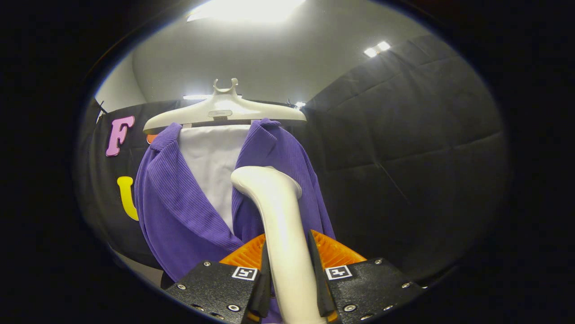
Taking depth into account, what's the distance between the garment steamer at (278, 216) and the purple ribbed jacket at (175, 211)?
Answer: 14.7 cm.
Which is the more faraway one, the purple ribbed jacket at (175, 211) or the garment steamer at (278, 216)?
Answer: The purple ribbed jacket.
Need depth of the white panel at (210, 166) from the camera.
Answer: 21.4 cm.
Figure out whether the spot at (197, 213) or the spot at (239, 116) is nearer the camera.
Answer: The spot at (197, 213).
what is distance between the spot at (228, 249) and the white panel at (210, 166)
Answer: 14.7 cm.
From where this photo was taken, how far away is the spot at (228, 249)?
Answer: 15.0 cm.
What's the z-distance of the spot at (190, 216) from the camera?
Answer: 15.3 cm.
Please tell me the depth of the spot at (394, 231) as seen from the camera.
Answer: 44.3 cm.
